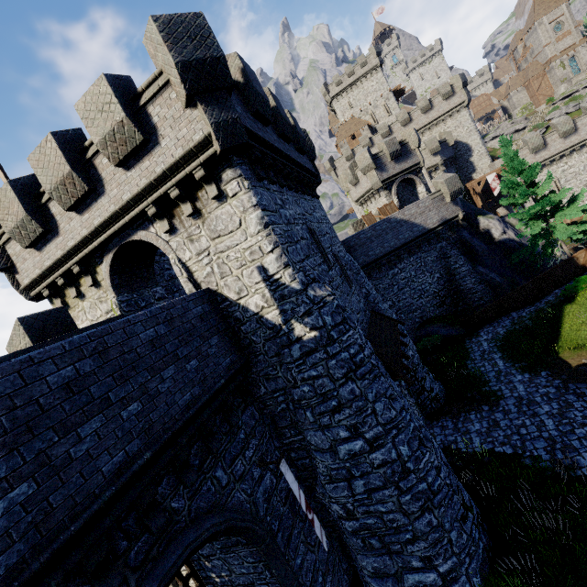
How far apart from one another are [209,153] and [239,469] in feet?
27.8

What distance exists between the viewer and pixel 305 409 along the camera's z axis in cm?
891

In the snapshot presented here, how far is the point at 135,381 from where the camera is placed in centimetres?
587

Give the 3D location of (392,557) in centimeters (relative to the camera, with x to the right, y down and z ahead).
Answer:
(291, 777, 865)

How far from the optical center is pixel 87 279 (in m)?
10.5

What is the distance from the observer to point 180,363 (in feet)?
23.0

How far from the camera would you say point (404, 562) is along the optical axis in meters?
8.42

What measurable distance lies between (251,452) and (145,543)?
3531 mm

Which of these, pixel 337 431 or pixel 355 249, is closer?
pixel 337 431

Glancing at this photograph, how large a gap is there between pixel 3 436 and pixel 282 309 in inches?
241

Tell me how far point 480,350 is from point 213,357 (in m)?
18.1

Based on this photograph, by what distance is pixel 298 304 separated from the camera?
27.9 ft

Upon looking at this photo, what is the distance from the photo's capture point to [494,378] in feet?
52.0

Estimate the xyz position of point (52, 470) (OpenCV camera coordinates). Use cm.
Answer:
(-348, 255, 425)

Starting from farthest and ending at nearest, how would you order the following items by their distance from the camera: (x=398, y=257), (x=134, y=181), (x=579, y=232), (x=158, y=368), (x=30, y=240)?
1. (x=398, y=257)
2. (x=579, y=232)
3. (x=30, y=240)
4. (x=134, y=181)
5. (x=158, y=368)

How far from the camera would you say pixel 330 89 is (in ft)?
183

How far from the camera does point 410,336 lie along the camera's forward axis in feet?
80.1

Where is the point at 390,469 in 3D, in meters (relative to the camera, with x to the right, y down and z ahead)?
(2.65, 4.82, 8.05)

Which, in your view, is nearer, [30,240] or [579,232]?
[30,240]

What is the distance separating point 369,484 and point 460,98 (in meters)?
50.4

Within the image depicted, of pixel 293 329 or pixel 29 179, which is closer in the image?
pixel 293 329

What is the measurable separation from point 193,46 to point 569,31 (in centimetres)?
9320

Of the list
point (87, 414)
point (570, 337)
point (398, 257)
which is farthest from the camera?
point (398, 257)
